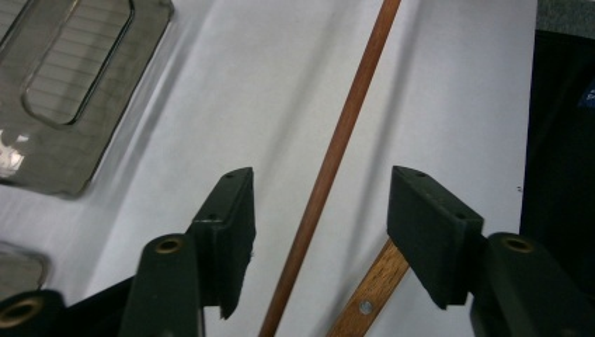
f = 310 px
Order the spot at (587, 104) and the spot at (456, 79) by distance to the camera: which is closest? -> the spot at (456, 79)
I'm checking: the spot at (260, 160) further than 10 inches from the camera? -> no
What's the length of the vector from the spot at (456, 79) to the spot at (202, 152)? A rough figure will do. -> Just about 6 inches.
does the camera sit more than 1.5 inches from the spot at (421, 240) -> yes
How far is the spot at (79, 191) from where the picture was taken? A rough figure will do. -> The camera is 7 inches from the spot at (79, 191).
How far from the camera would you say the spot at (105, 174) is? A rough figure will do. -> Around 7 inches.
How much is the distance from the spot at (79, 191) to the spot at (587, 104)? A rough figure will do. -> I get 14 inches.
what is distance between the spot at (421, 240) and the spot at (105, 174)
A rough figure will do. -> It's about 7 inches.
